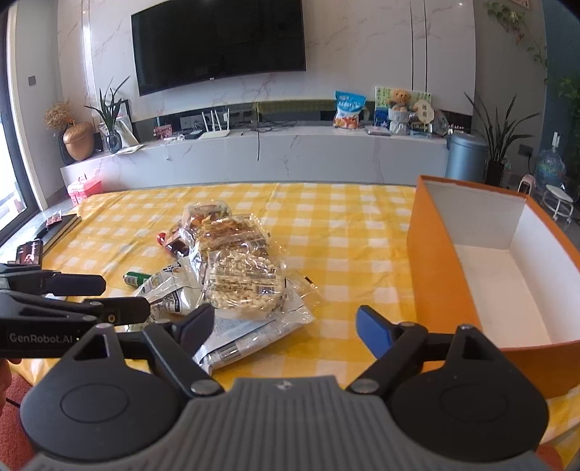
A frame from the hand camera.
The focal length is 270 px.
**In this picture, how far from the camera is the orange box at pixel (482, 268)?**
0.3 m

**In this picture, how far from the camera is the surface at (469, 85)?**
1.3 m

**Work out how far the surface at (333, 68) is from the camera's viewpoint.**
1.4 m

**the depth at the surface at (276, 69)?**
1.4 m

